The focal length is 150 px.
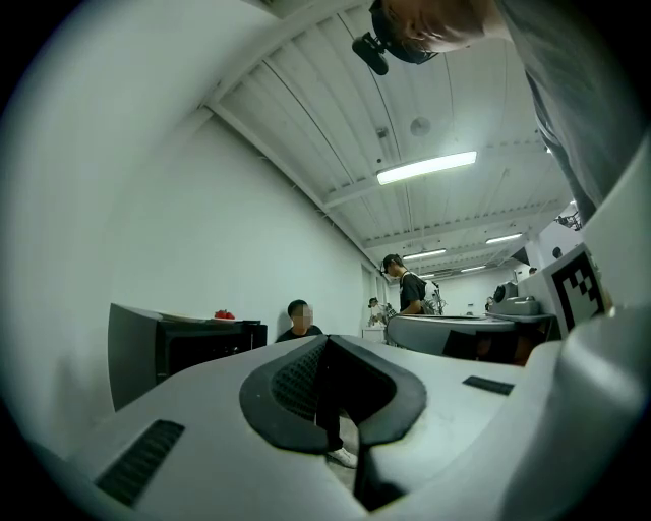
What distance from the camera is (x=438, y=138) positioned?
4.251ft

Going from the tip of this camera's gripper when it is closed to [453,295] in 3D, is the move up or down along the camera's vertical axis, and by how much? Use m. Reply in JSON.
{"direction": "down", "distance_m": 1.032}

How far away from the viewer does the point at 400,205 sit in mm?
2504

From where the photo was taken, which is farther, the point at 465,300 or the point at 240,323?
the point at 465,300

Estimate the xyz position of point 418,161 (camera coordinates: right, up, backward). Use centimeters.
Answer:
(93.6, 102.1, -129.2)

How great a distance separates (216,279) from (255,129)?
1527mm

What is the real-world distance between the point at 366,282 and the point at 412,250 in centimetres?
157.1

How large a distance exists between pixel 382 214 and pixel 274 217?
204.2 centimetres

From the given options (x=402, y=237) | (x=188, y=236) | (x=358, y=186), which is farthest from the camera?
(x=402, y=237)

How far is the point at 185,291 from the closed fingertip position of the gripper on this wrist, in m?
1.195

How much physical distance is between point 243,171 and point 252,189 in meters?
0.209

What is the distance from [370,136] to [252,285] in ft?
6.551

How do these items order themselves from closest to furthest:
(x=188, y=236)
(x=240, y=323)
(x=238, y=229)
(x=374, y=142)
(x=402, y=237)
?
(x=240, y=323) < (x=188, y=236) < (x=238, y=229) < (x=374, y=142) < (x=402, y=237)

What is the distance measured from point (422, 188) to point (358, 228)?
4.889 ft

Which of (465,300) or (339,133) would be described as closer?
(339,133)

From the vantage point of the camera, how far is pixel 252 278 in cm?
130.3

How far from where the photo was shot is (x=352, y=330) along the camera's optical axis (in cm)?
289.4

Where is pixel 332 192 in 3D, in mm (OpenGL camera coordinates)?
(68, 1034, -2248)

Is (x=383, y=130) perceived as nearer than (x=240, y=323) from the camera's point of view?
No

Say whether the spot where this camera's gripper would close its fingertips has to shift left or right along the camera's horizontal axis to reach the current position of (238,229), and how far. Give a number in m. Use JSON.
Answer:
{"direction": "left", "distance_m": 0.791}

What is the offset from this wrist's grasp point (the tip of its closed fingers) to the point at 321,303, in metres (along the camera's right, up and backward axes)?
(-0.090, -0.574, -2.053)

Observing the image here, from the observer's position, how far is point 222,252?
1.084m

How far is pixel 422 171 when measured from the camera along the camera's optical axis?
1.374m

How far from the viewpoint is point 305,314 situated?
1.353 m

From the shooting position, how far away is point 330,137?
147.3 cm

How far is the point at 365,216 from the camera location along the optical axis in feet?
9.349

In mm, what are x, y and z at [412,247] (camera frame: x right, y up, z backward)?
(2290, 335, -3851)
